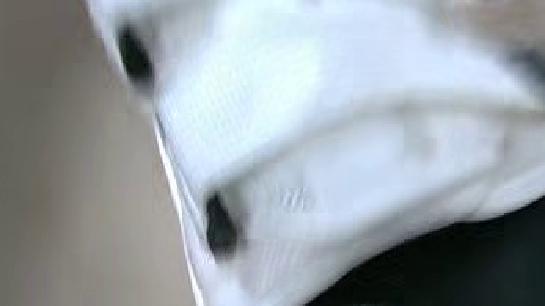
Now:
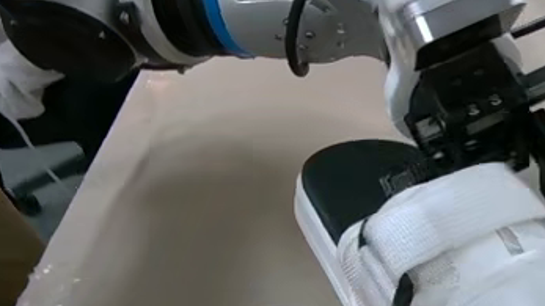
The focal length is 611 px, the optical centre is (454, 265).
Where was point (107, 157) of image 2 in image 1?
out of view
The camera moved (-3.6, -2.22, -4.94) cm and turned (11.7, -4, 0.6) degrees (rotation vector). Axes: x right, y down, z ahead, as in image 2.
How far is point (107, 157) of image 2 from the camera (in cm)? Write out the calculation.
In image 1: out of view, so can't triangulate
Estimated depth: about 36.6 cm
